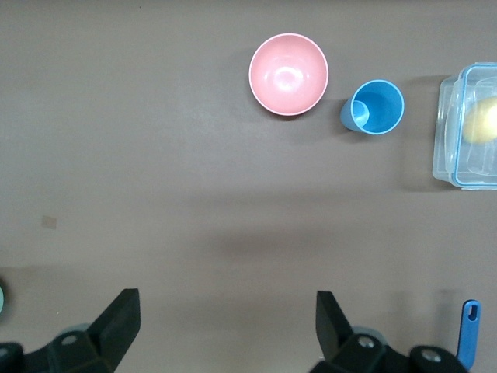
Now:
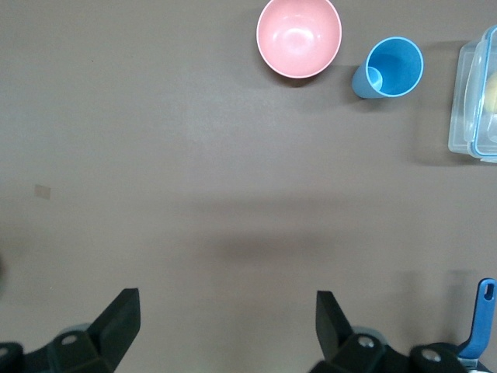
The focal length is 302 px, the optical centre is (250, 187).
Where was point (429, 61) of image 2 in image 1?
[412, 95]
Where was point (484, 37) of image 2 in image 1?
[461, 76]
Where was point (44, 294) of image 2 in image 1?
[51, 319]
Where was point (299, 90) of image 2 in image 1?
[290, 123]
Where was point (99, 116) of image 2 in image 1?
[102, 150]
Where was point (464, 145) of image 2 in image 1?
[447, 174]
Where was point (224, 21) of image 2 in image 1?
[218, 60]
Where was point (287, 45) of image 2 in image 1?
[278, 82]
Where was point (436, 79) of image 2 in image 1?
[419, 111]
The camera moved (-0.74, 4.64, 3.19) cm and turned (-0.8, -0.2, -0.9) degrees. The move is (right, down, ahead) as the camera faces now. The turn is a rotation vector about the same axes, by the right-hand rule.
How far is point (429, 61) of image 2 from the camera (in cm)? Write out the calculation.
Same point in image 1: (412, 95)
Lens distortion: small
Without the rotation = (412, 95) rotated by (0.8, 0.2, 0.9) degrees = (416, 93)
Shift in y = 93 - 61 = 32 px
Pixels from centre = 93 - 187 = -94 px
Depth = (focal length * move down - pixels from centre * move ahead) / shift = (302 * 4.64 - (-94) * 3.19) / 32 = (1401.28 - (-299.86)) / 32 = 1701.14 / 32 = 53.2 cm
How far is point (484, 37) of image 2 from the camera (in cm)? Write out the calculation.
Same point in image 1: (461, 76)
Lens distortion: small
Without the rotation = (461, 76) rotated by (0.8, 0.2, 0.9) degrees = (465, 74)
Shift in y = 74 - 37 = 37 px
Pixels from centre = 74 - 187 = -113 px
Depth = (focal length * move down - pixels from centre * move ahead) / shift = (302 * 4.64 - (-113) * 3.19) / 37 = (1401.28 - (-360.47)) / 37 = 1761.75 / 37 = 47.6 cm
